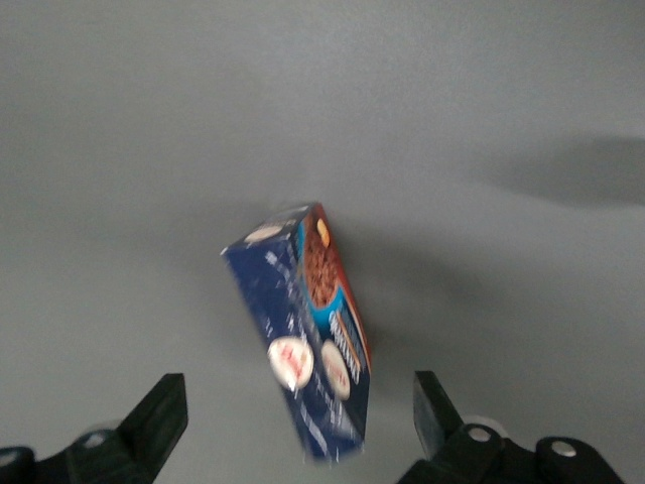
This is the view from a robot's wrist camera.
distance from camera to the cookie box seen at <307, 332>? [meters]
0.162 meters
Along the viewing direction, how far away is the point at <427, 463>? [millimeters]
85 millimeters
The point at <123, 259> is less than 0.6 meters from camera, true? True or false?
True
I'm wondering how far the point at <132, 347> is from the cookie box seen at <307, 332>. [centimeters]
22.1 centimeters
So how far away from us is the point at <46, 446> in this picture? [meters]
0.347 meters
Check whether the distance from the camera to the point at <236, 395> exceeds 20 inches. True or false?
False
